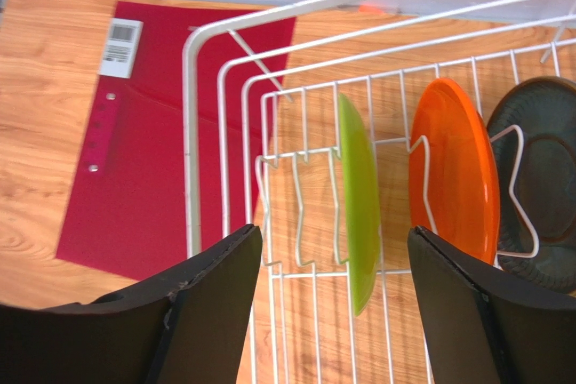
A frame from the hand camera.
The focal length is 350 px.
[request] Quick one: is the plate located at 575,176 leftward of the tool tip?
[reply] No
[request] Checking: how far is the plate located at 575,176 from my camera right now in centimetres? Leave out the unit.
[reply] 18.2
